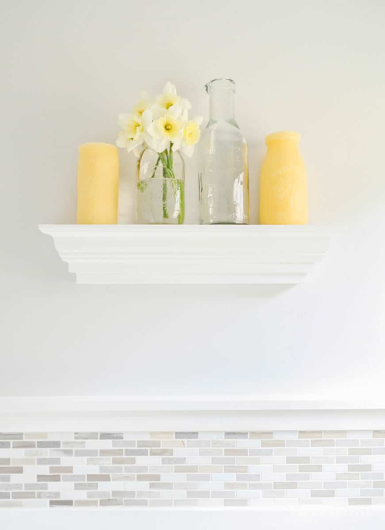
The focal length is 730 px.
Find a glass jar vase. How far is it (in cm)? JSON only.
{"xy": [223, 160], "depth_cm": 140.0}
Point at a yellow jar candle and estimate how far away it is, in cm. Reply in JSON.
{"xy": [283, 182], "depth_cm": 139.6}
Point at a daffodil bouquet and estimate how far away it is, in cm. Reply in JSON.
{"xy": [162, 141], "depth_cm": 134.2}
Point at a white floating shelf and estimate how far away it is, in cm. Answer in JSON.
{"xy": [189, 252], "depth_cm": 139.0}
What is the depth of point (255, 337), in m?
1.470
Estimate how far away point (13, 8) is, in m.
1.455
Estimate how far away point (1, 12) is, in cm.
145.3
